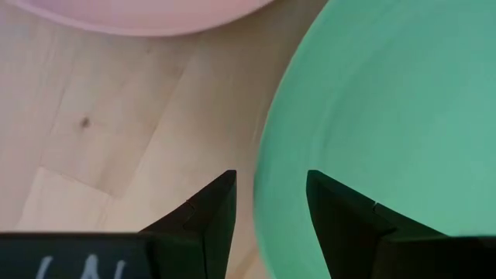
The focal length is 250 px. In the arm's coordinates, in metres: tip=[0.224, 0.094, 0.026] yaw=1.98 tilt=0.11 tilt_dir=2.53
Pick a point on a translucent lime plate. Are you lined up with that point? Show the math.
Translucent lime plate: at (381, 120)
Where the gripper would land: (263, 161)
Error right in the picture ≈ 0.064 m
Error up in the picture ≈ 0.022 m
Picture right, in the arm's axes = (cos(yaw), sin(yaw)) = (cos(1.98), sin(1.98)) = (-0.398, 0.917)
Picture up, in the arm's axes = (-sin(yaw), cos(yaw)) = (-0.917, -0.398)
Move = error right * picture right + error up * picture up = 0.064 * (-0.398, 0.917) + 0.022 * (-0.917, -0.398) = (-0.046, 0.050) m
Target = tip + move = (0.224, 0.094) + (-0.046, 0.050) = (0.178, 0.144) m
Length of the move = sqrt((-0.046)^2 + 0.050^2) = 0.068 m
Lined up (within 0.02 m)? 0.068 >= 0.02, so no
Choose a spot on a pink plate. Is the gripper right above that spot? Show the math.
Pink plate: at (133, 18)
Where the gripper would land: (263, 161)
Error right in the picture ≈ -0.059 m
Error up in the picture ≈ 0.072 m
Picture right, in the arm's axes = (cos(yaw), sin(yaw)) = (cos(1.98), sin(1.98)) = (-0.398, 0.917)
Picture up, in the arm's axes = (-sin(yaw), cos(yaw)) = (-0.917, -0.398)
Move = error right * picture right + error up * picture up = -0.059 * (-0.398, 0.917) + 0.072 * (-0.917, -0.398) = (-0.043, -0.083) m
Target = tip + move = (0.224, 0.094) + (-0.043, -0.083) = (0.181, 0.011) m
Length of the move = sqrt((-0.043)^2 + (-0.083)^2) = 0.093 m
Lined up (within 0.02 m)? 0.093 >= 0.02, so no
